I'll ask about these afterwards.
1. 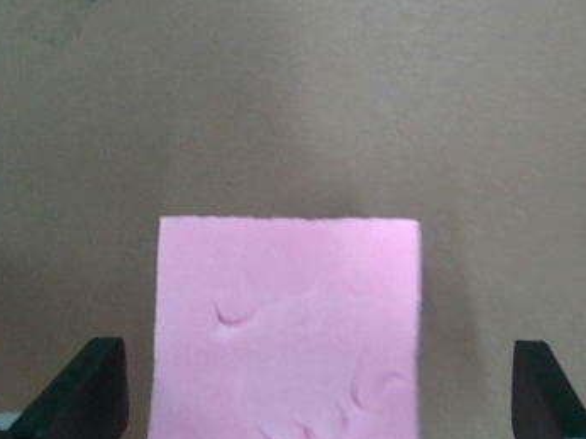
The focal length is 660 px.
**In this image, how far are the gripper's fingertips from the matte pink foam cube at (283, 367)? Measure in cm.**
3.1

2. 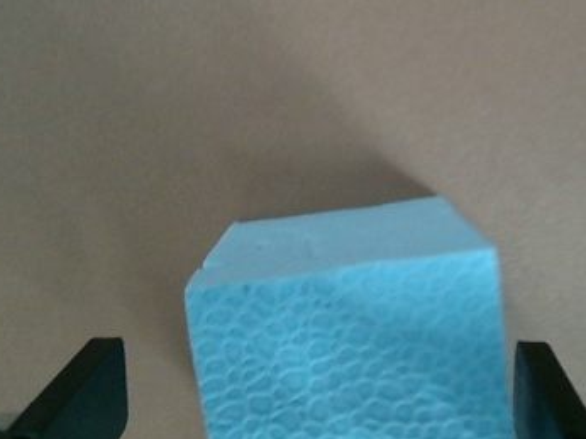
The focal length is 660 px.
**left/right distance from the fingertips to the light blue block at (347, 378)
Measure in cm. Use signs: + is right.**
+0.8

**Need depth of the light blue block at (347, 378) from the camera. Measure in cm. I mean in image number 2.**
12.5

